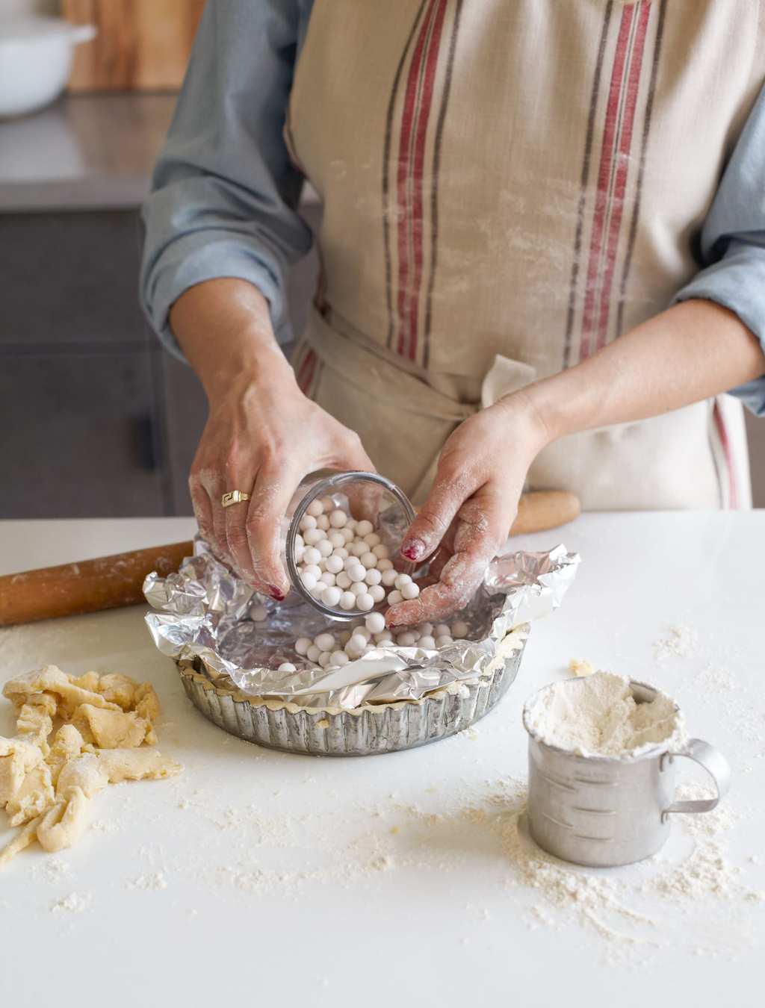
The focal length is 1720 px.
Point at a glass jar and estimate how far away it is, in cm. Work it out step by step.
Position in the image: (358, 506)
Endpoints: (300, 596), (381, 476)
Apparent size = √((381 - 300)² + (596 - 476)²) = 145 px
Physical size ≈ 9.4 cm
Depth = focal length × physical size / apparent size = 1720 × 9.4 / 145 = 111.5 cm
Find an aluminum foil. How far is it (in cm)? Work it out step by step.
Position in the image: (370, 679)
Endpoints: (155, 639), (560, 599)
Apparent size = √((560 - 155)² + (639 - 599)²) = 407 px
Physical size ≈ 25.2 cm
Depth = focal length × physical size / apparent size = 1720 × 25.2 / 407 = 106.5 cm
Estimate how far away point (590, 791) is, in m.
0.901
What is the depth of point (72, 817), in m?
0.949
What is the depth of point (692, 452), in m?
1.340
